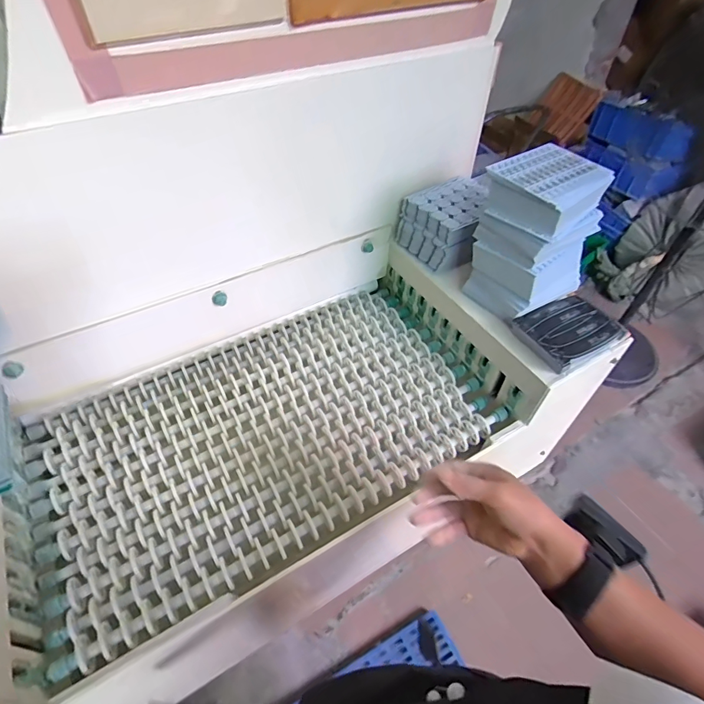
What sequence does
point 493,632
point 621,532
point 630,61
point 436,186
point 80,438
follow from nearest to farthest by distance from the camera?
point 621,532 → point 80,438 → point 436,186 → point 493,632 → point 630,61

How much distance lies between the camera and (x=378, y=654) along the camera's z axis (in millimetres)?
1216

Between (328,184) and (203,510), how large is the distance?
0.540m

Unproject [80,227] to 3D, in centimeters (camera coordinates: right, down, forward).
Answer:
(-37.7, -17.3, 59.6)

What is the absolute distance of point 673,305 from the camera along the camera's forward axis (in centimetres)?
167.4

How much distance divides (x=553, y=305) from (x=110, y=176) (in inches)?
26.43

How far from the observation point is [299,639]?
1.221 m

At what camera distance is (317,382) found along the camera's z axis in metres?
0.740

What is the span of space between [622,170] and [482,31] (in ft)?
4.961

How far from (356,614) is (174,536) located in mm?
936

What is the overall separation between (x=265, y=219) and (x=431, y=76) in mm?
345

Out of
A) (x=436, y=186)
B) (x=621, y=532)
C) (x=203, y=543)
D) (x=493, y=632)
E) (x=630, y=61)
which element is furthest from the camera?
(x=630, y=61)

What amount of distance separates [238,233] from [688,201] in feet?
4.783

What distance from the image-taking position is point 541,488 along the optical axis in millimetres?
1502

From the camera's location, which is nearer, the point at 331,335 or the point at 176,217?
the point at 176,217

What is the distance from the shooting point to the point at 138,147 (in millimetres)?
585

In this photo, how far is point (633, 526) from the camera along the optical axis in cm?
132.4

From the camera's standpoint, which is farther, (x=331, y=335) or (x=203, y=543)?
(x=331, y=335)

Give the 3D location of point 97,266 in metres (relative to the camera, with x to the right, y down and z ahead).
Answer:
(-0.381, -0.128, 0.643)

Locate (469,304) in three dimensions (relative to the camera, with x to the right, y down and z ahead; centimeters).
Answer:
(19.7, -8.0, 71.9)

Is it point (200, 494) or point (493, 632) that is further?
point (493, 632)

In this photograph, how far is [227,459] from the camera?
2.105 ft

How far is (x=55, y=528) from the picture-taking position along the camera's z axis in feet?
1.886
